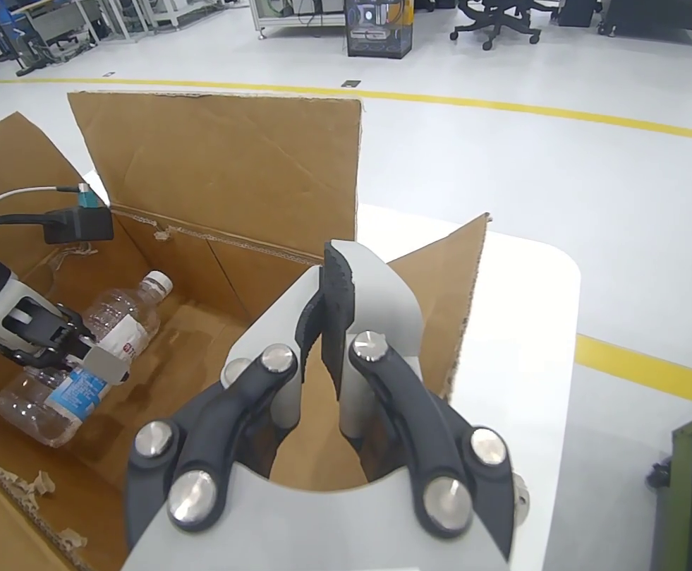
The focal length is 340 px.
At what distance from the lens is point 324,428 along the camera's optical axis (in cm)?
33.6

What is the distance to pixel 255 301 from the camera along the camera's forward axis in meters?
0.374

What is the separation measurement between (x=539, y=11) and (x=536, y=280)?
12.017ft

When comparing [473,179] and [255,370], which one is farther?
[473,179]

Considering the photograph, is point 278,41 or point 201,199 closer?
point 201,199

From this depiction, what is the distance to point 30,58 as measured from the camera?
3.569 meters

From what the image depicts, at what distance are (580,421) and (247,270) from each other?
37.92 inches

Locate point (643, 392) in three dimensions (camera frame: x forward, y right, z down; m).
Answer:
(0.910, 0.793, 0.287)

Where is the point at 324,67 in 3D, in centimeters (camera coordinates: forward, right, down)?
(251.9, -18.8, -168.5)

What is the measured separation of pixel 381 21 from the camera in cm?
239.3

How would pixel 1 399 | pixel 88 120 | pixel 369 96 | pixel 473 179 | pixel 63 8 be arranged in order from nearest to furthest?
pixel 1 399 < pixel 88 120 < pixel 473 179 < pixel 369 96 < pixel 63 8

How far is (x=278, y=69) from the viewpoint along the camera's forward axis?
2.606m

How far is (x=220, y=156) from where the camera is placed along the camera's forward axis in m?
0.255

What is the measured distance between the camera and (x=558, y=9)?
2.549 meters

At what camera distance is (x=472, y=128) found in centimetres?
178.5

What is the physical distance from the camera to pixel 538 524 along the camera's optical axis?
0.924 ft

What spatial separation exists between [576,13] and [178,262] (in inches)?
143.45

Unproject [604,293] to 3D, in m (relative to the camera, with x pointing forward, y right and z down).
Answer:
(1.106, 0.828, 0.030)

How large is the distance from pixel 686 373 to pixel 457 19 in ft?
11.059

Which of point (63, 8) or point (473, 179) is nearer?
point (473, 179)

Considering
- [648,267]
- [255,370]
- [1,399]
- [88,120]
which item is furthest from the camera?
[648,267]

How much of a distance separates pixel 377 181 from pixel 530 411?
1384mm

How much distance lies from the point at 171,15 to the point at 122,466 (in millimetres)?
5329
